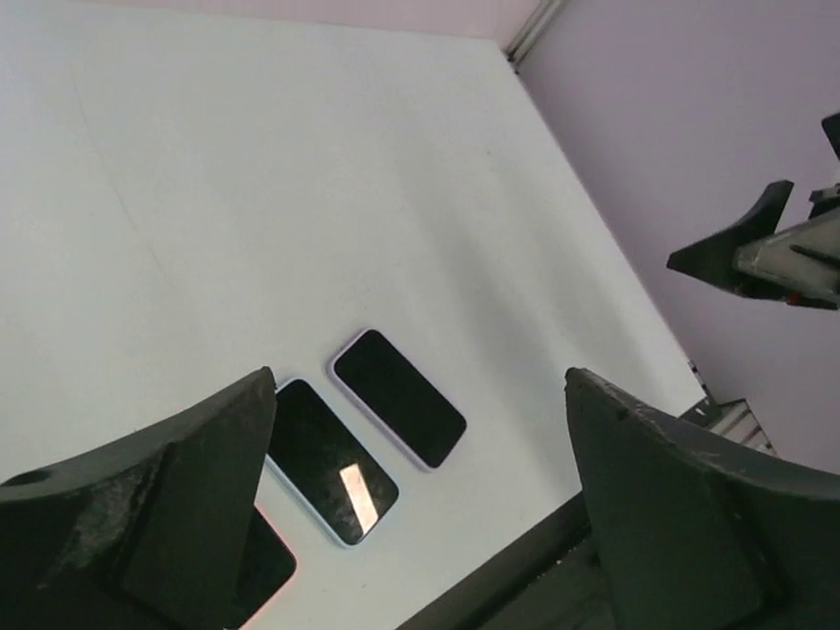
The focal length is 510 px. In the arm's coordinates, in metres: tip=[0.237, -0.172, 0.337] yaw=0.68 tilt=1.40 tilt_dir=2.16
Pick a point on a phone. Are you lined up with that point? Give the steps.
Phone: pixel (377, 377)
Spot straight below the gripper: (238, 516)
Offset right in the image ≈ 0.109 m
Offset up in the image ≈ 0.135 m
Image right, in the arm's axes = (cos(yaw), sin(yaw)) = (cos(0.68), sin(0.68)) = (0.778, 0.629)
Image up, in the arm's axes = (-sin(yaw), cos(yaw)) = (-0.629, 0.778)
Move = offset right × image right + offset up × image up = 0.109 × (0.778, 0.629) + 0.135 × (-0.629, 0.778) = (0.000, 0.174) m
Goal = tip + move = (0.237, -0.172) + (0.000, 0.174) = (0.237, 0.002) m
Length of the move = √(0.000² + 0.174²) = 0.174 m
Lined up (within 0.02 m)? 0.174 ≥ 0.02, so no
